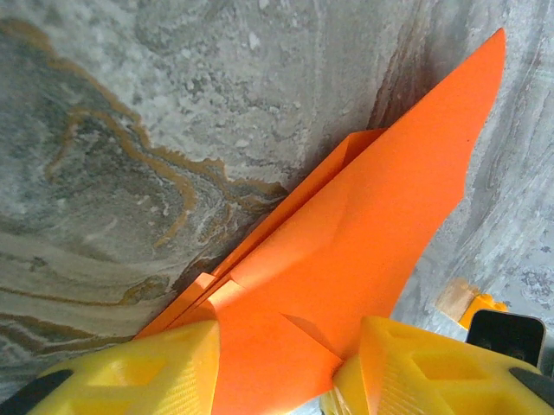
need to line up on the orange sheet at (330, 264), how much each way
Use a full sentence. Move 0.6 inches to the right and 0.4 inches up to align with the orange sheet at (330, 264).
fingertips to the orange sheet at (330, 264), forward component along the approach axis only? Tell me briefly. The orange sheet at (330, 264) is 0.8 inches ahead.
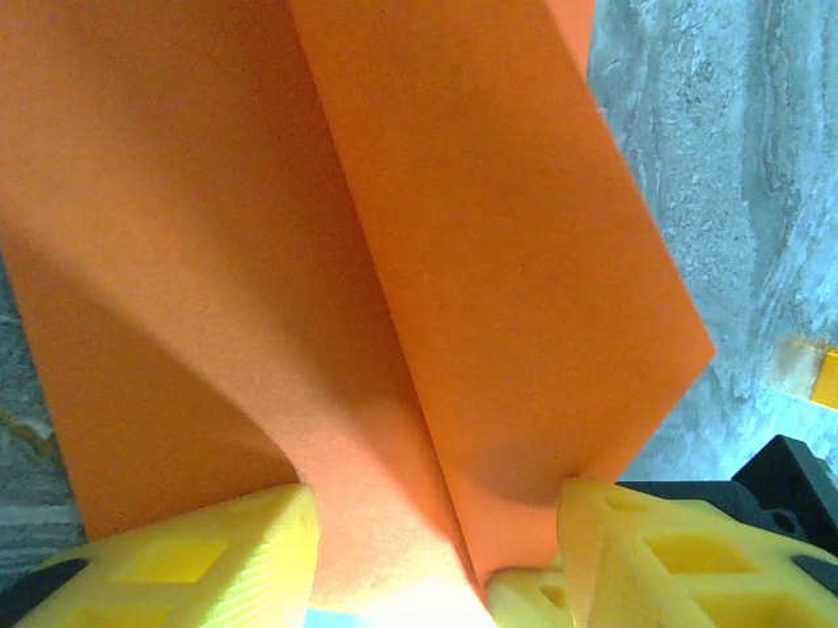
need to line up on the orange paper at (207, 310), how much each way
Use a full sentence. Move 1.2 inches to the left and 1.6 inches up to align with the orange paper at (207, 310).
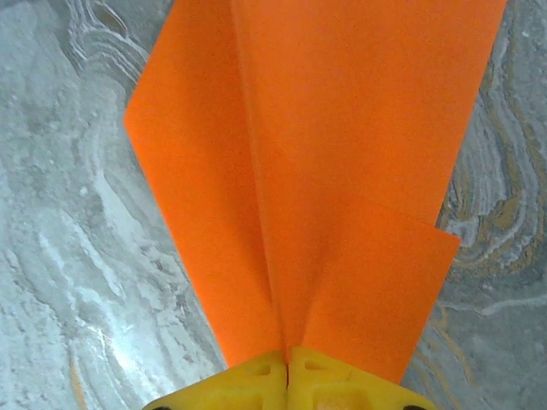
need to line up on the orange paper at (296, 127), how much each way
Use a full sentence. Move 0.1 inches to the right and 2.1 inches up to align with the orange paper at (296, 127).
